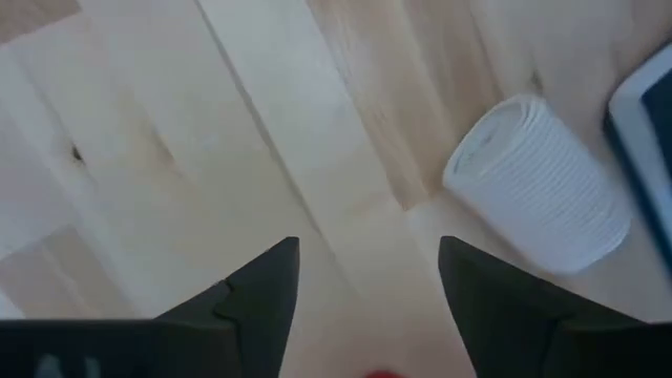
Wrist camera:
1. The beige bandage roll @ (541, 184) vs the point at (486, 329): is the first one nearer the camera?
no
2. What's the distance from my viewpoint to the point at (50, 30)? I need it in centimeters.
14.0 cm.
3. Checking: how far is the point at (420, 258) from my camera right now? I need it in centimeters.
Estimated at 19.4 cm.
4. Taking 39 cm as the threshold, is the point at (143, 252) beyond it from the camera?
no
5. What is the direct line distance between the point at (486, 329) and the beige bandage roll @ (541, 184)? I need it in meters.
Around 0.105 m.
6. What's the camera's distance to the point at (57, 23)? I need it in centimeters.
I'd estimate 14.0 cm.
